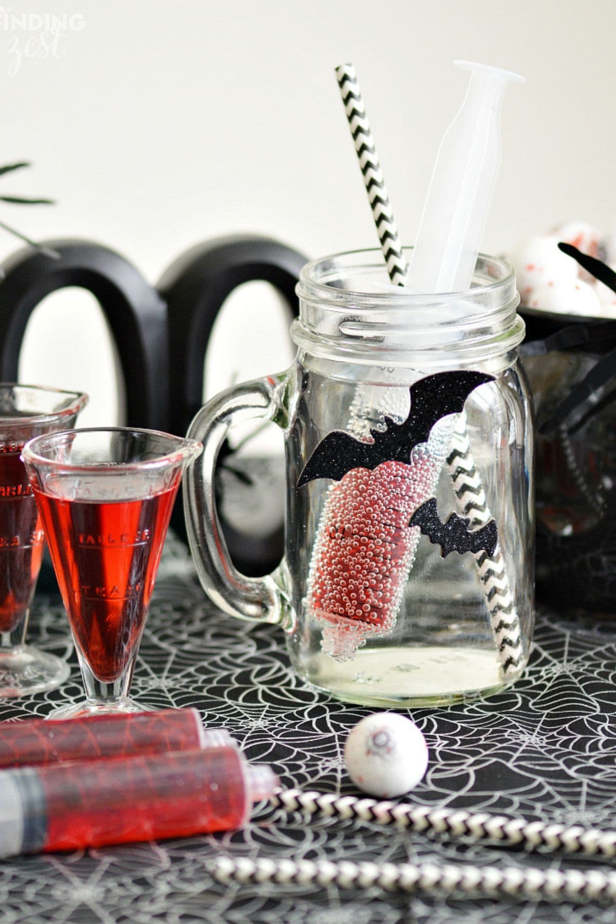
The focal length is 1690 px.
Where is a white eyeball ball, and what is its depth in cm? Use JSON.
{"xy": [386, 755], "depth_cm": 47.6}
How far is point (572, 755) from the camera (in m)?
0.508
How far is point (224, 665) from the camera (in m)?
0.570
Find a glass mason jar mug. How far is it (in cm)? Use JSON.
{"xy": [391, 487], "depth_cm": 51.4}
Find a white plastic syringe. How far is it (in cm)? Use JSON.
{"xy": [462, 187], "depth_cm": 53.1}
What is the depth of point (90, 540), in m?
0.494
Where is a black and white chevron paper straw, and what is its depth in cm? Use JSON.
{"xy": [484, 561], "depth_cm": 52.8}
